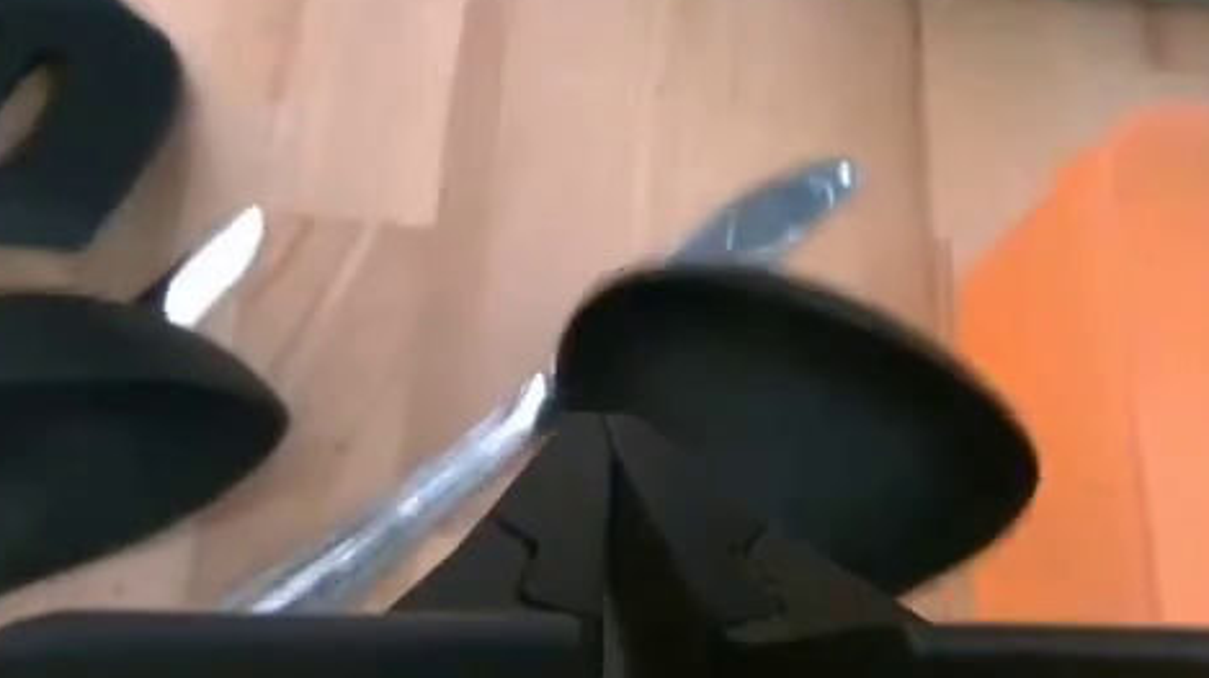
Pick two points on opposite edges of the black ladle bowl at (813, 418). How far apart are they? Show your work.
Real span: about 9.4 cm
Opposite edges: (601, 289), (1009, 525)
Span in the image = sqrt((1009 - 601)^2 + (525 - 289)^2) = 471 px
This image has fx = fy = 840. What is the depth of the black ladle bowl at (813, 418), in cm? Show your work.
Distance = focal length * real span / span in the image = 840 * 9.4 / 471 = 16.8 cm
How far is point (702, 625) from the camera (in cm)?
6.3
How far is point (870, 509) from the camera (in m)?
0.168
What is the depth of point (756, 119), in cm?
24.0
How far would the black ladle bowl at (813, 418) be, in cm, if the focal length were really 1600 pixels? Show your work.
Distance = focal length * real span / span in the image = 1600 * 9.4 / 471 = 31.9 cm
